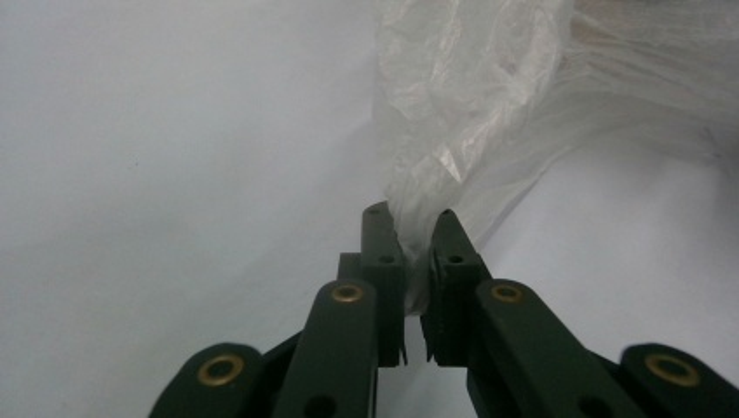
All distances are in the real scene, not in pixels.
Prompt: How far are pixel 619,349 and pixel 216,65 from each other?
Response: Roughly 21.5 cm in a straight line.

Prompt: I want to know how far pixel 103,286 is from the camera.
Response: Roughly 12.0 cm from the viewpoint.

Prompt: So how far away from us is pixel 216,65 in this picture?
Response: Pixel 216,65 sits about 18.8 cm away.

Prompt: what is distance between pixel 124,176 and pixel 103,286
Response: About 4.5 cm, straight-line.

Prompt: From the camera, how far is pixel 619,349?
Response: Maybe 13.8 cm.

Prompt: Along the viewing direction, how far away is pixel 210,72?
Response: Maybe 18.4 cm.

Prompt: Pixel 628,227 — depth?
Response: 17.3 cm, roughly.

